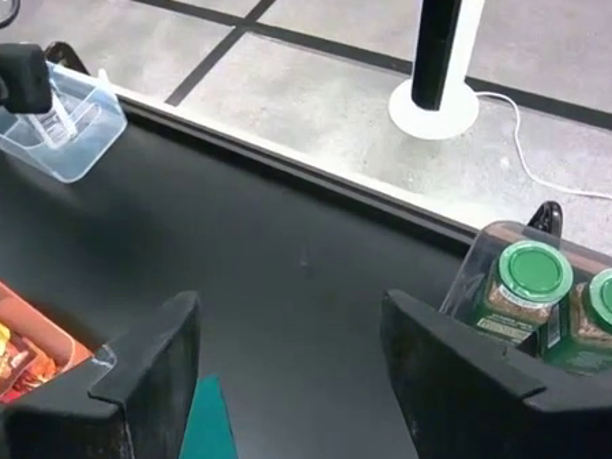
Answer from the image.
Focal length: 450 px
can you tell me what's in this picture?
a gripper is over a black tabletop with a few plastic bins around it, some holding jars and packets, and a white stand with a round base sits on the grey tiled floor behind.

Camera view: the green-capped jars near 533,273 left or right of the gripper?
right

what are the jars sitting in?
a clear plastic bin

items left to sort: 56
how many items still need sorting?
56 items

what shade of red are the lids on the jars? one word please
green

